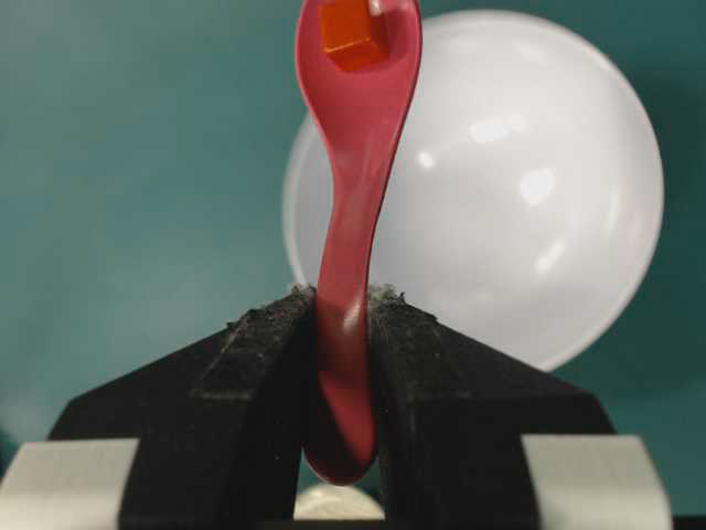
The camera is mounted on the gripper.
> Would you say the spot at (64, 99) sits under 31 cm away from the camera?
no
> Please compute the straight-line distance between the spot at (106, 360) and the spot at (64, 99). No need to be exact.
18 cm
> What is the distance between the camera and the spot at (319, 438)? No need to be exact.
15 cm
> What's the camera depth reading for the spot at (532, 188)? No need to be exact.
32 cm
> The spot at (459, 231) and the spot at (214, 184): which of them is farther from the lens?
the spot at (214, 184)
